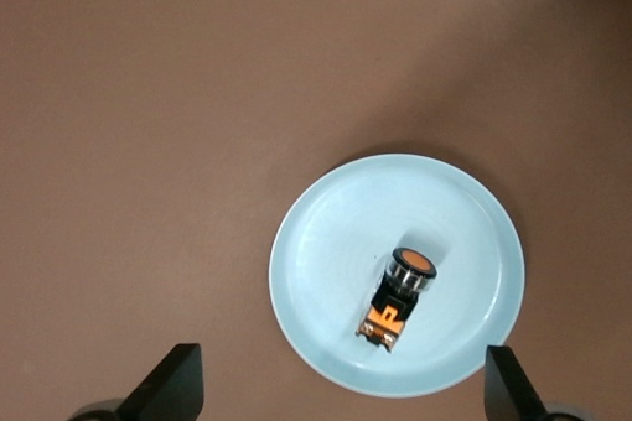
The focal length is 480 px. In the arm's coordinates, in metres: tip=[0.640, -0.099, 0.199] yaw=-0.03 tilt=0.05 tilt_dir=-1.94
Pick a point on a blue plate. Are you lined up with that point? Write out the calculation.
Blue plate: at (383, 203)
Going straight down, the gripper lands at: (365, 238)
Error right in the picture ≈ 0.014 m
Error up in the picture ≈ 0.025 m
Picture right, in the arm's axes = (cos(yaw), sin(yaw)) = (cos(-0.03), sin(-0.03)) = (1.000, -0.030)
Picture up, in the arm's axes = (-sin(yaw), cos(yaw)) = (0.030, 1.000)
Move = error right · picture right + error up · picture up = 0.014 · (1.000, -0.030) + 0.025 · (0.030, 1.000) = (0.015, 0.025) m
Goal = tip + move = (0.640, -0.099) + (0.015, 0.025) = (0.655, -0.074) m
Distance to move = √(0.015² + 0.025²) = 0.029 m
Lined up (within 0.02 m)? 0.029 ≥ 0.02, so no
